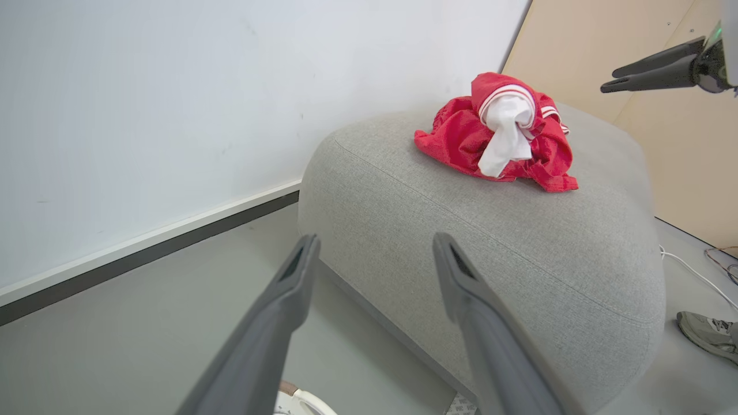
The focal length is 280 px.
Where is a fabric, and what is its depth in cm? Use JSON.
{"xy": [567, 264], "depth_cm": 31.8}
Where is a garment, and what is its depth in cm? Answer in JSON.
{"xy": [459, 137], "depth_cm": 38.1}
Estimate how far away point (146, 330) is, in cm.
47.1
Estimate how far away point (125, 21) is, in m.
0.355
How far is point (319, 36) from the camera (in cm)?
59.1
